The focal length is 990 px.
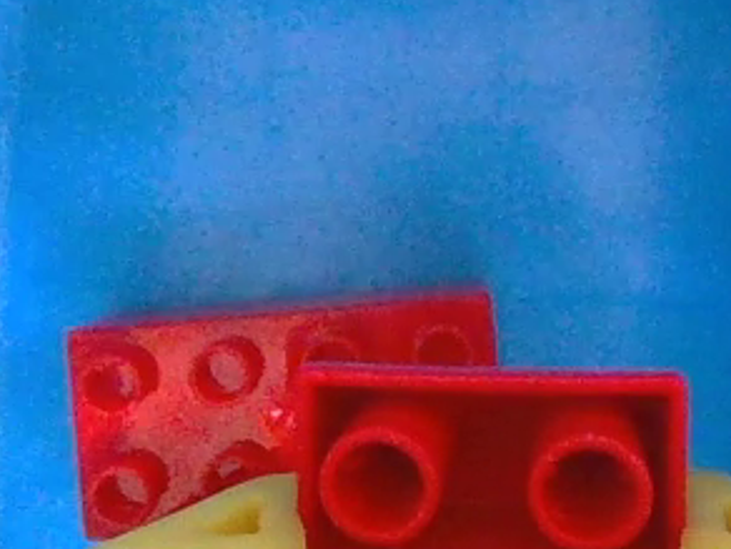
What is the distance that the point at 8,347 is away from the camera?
0.571ft

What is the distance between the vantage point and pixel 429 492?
0.076 metres

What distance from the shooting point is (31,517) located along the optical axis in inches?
6.97

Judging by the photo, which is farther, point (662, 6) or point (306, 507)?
point (662, 6)

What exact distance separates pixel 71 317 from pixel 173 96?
4.1 cm

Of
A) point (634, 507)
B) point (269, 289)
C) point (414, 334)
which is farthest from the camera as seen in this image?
point (269, 289)

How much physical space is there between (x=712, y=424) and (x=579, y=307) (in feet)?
0.098

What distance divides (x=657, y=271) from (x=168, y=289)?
0.082 m

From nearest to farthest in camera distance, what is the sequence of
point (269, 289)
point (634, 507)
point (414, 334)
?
point (634, 507), point (414, 334), point (269, 289)

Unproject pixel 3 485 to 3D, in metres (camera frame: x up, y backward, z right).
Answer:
(-0.035, -0.177, -0.060)

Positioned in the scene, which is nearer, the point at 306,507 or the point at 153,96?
the point at 306,507

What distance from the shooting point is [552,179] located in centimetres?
16.2

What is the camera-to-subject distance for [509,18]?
0.161m

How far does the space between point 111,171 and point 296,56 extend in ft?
0.120

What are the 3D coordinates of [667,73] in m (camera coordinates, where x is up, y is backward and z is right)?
(0.034, -0.159, 0.051)

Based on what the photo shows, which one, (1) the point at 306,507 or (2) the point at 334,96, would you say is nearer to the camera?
(1) the point at 306,507

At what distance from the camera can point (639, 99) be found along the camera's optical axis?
0.524ft

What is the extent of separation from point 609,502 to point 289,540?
1.01 inches

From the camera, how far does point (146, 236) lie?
170mm

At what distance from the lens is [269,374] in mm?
151

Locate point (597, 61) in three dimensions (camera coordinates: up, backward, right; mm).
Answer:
(36, -160, 39)

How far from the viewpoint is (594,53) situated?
0.160 m

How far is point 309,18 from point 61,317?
6.5 centimetres
